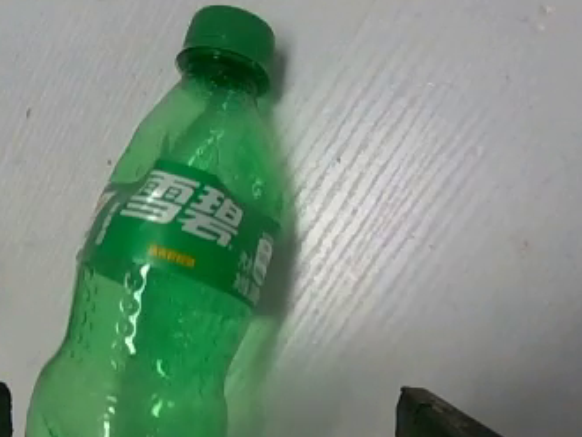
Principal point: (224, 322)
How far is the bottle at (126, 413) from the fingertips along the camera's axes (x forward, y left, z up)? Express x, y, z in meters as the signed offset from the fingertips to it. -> [0.047, 0.023, -0.009]
